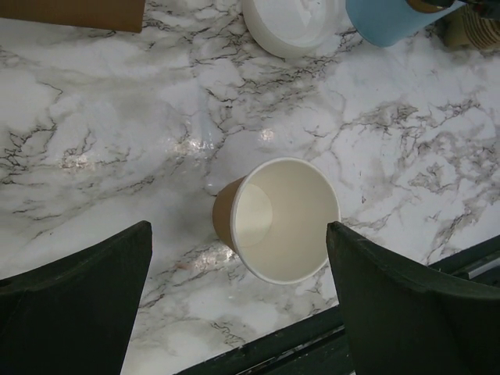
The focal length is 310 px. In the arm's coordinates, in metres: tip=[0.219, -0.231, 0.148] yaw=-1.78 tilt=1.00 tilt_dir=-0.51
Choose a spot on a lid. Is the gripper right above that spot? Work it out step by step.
Lid: pixel (289, 27)
Spot straight below the gripper: (180, 220)
Offset right in the image: about 0.090 m
Offset up in the image: about 0.179 m
Image right, in the arm's axes = (cos(yaw), sin(yaw)) = (cos(-1.78), sin(-1.78)) = (-0.208, -0.978)
Image up, in the arm's axes = (-sin(yaw), cos(yaw)) = (0.978, -0.208)
Move = offset right * image right + offset up * image up = 0.090 * (-0.208, -0.978) + 0.179 * (0.978, -0.208) = (0.156, -0.125) m
New position = tip + move = (0.219, -0.231) + (0.156, -0.125) = (0.375, -0.356) m
Distance to move = sqrt(0.156^2 + (-0.125)^2) = 0.200 m
Lined up (within 0.02 m)? 0.200 >= 0.02, so no
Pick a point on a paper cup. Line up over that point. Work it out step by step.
Paper cup: pixel (271, 215)
Spot straight below the gripper: (180, 220)
Offset right in the image: about 0.089 m
Offset up in the image: about 0.005 m
Image right, in the arm's axes = (cos(yaw), sin(yaw)) = (cos(-1.78), sin(-1.78)) = (-0.208, -0.978)
Image up, in the arm's axes = (-sin(yaw), cos(yaw)) = (0.978, -0.208)
Move = offset right * image right + offset up * image up = 0.089 * (-0.208, -0.978) + 0.005 * (0.978, -0.208) = (-0.014, -0.088) m
New position = tip + move = (0.219, -0.231) + (-0.014, -0.088) = (0.205, -0.319) m
Distance to move = sqrt((-0.014)^2 + (-0.088)^2) = 0.089 m
Lined up already (within 0.02 m)? 0.089 >= 0.02, so no
